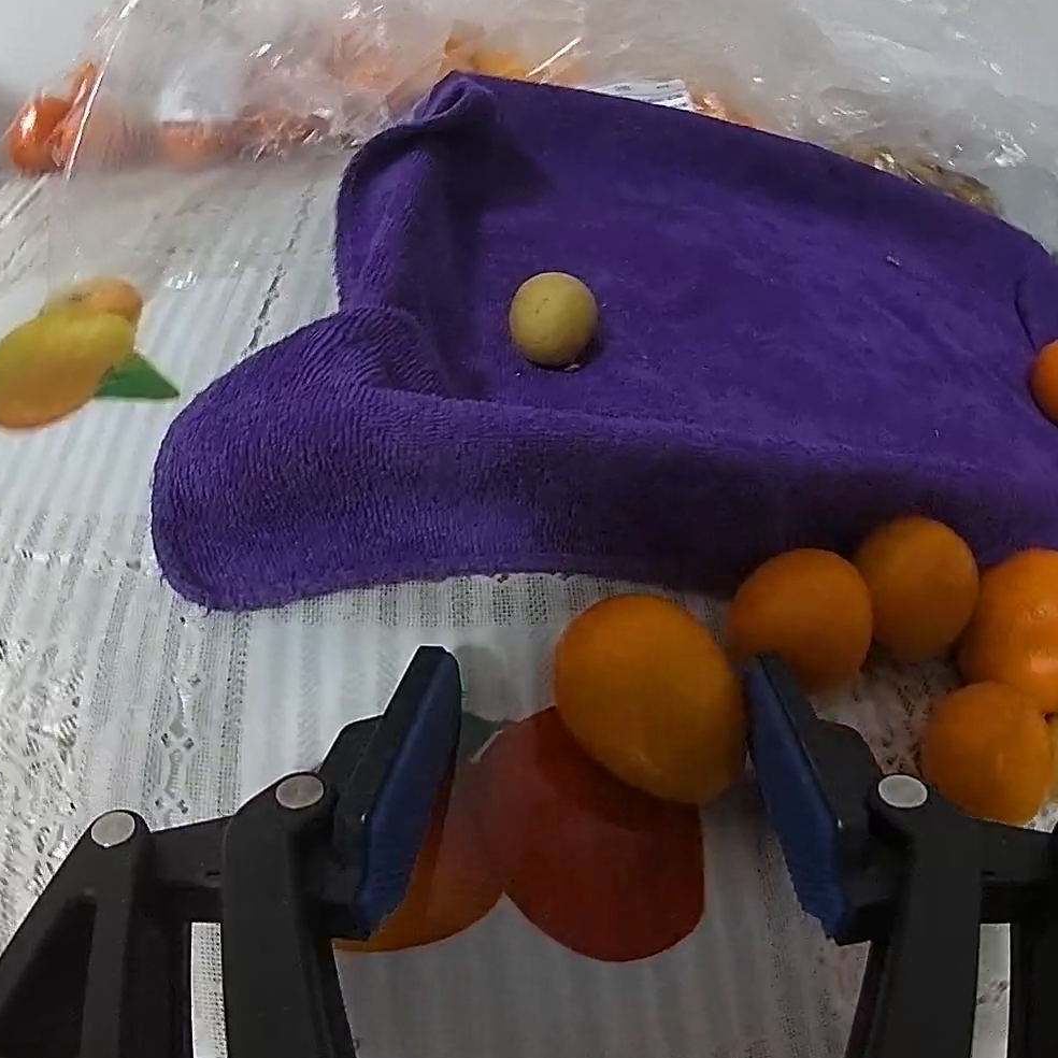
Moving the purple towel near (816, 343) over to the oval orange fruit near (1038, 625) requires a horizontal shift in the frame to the right.
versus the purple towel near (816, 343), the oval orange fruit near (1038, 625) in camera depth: closer
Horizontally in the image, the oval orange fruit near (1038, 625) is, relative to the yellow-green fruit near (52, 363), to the right.
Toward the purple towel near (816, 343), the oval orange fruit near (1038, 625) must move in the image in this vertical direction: up.
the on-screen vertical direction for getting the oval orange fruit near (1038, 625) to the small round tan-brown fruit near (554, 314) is up
